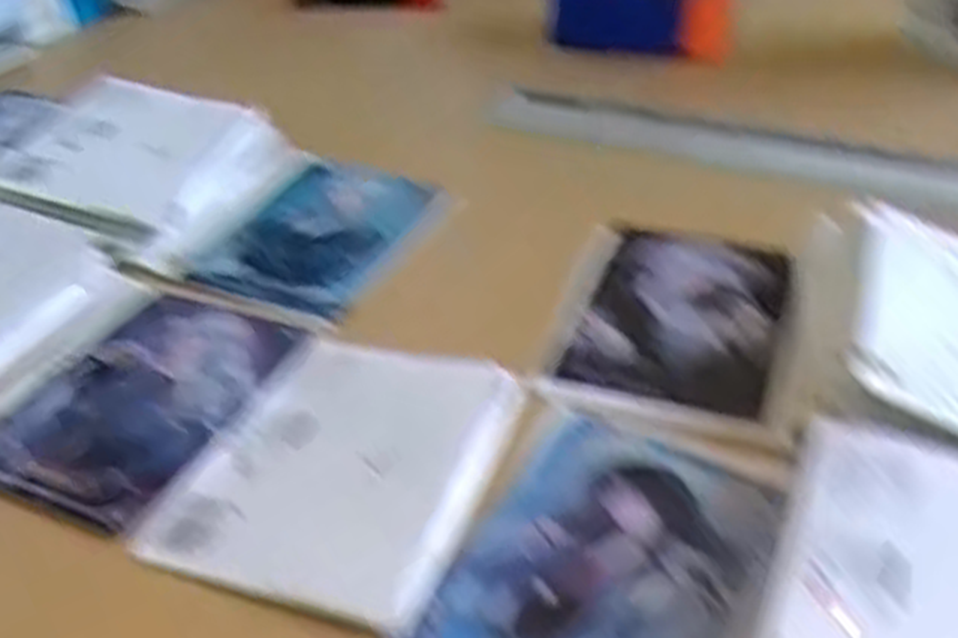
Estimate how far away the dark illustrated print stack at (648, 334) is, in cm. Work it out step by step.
Opposite edges: (562, 301), (794, 354)
Actual span ≈ 12.9 cm
Span in the image = sqrt((794 - 562)^2 + (354 - 301)^2) = 238 px
Focal length ≈ 1140 px
Depth = focal length * actual span / span in the image = 1140 * 12.9 / 238 = 61.8 cm
